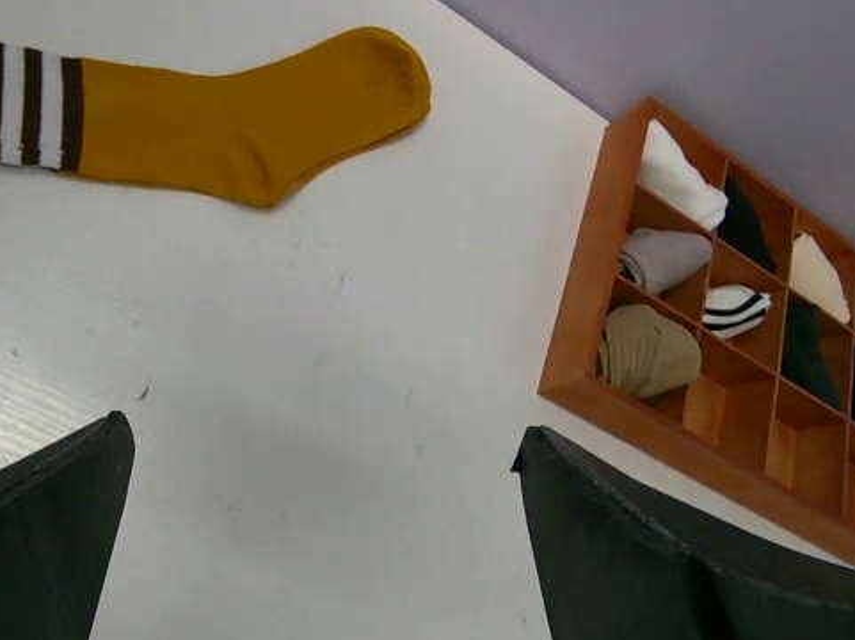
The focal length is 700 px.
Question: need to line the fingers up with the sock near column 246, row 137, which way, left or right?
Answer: left

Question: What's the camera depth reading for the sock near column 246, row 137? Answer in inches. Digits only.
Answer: 17.5

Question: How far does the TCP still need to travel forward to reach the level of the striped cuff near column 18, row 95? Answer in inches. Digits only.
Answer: 11.0

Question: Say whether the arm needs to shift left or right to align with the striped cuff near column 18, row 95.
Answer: left

